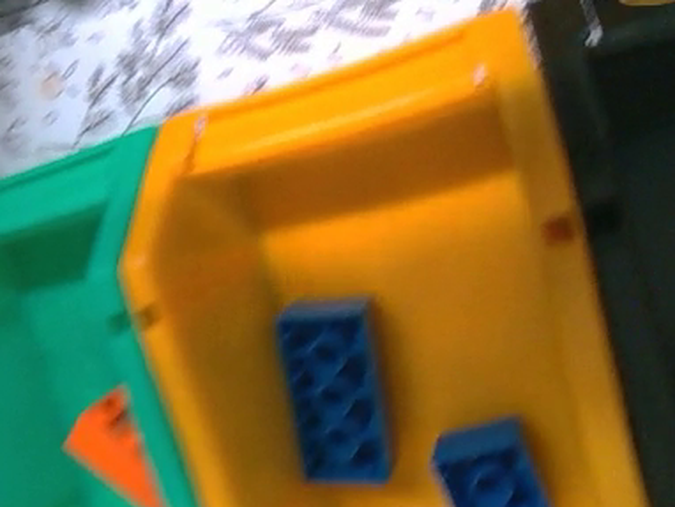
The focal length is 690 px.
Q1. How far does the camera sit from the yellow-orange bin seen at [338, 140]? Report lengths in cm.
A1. 20.7 centimeters

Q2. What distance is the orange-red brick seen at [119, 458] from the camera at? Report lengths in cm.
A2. 26.4 centimeters

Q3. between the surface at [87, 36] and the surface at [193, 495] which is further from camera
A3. The surface at [87, 36]

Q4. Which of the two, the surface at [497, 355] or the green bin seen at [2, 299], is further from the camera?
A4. The green bin seen at [2, 299]

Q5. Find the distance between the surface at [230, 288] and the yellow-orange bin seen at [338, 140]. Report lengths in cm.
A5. 6.4 centimeters

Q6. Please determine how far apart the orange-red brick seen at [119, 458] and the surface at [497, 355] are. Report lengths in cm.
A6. 14.8 centimeters

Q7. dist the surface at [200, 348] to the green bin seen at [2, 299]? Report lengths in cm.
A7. 13.4 centimeters

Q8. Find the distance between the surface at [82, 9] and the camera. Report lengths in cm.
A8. 26.3 centimeters

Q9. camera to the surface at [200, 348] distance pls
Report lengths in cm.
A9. 20.7 centimeters

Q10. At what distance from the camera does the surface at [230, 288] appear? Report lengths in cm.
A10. 23.3 centimeters

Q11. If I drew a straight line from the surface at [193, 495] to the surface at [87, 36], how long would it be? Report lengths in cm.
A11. 18.0 centimeters

